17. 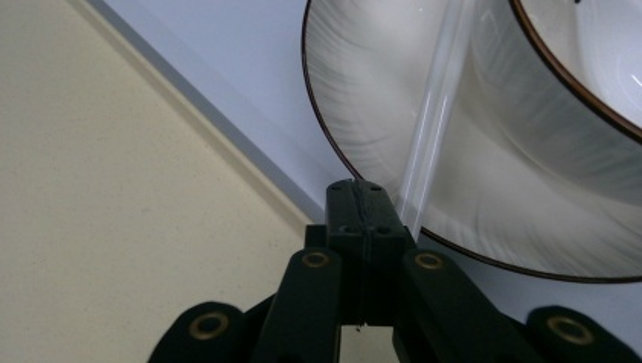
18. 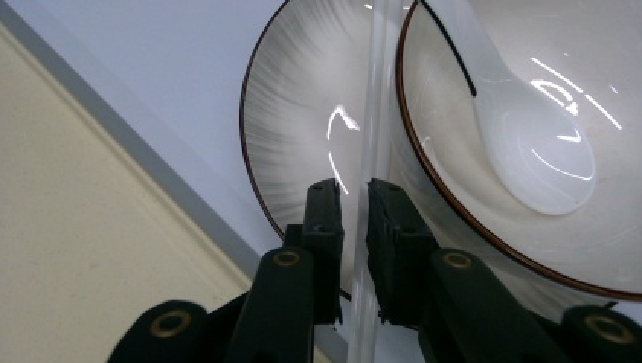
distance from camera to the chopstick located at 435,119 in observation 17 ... 14.0 centimetres
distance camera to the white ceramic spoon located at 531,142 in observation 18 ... 15.4 centimetres
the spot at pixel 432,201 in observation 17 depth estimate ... 12.1 centimetres
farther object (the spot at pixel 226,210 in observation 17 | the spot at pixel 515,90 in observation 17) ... the spot at pixel 226,210 in observation 17
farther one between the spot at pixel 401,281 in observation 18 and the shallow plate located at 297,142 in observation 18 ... the shallow plate located at 297,142 in observation 18
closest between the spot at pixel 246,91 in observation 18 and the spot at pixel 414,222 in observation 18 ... the spot at pixel 414,222 in observation 18
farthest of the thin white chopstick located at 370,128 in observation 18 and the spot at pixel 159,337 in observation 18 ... the thin white chopstick located at 370,128 in observation 18
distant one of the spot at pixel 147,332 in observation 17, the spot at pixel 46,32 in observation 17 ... the spot at pixel 46,32 in observation 17
